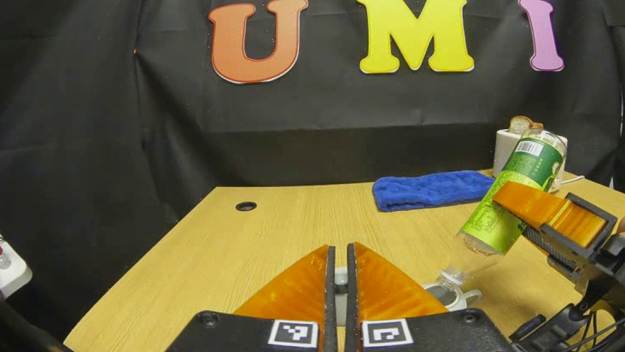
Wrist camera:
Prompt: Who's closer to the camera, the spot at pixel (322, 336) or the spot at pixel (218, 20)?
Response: spot at pixel (322, 336)

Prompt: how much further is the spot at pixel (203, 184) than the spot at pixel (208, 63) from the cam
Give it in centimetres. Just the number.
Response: 11.5

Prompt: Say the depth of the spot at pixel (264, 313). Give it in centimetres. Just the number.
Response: 8.9

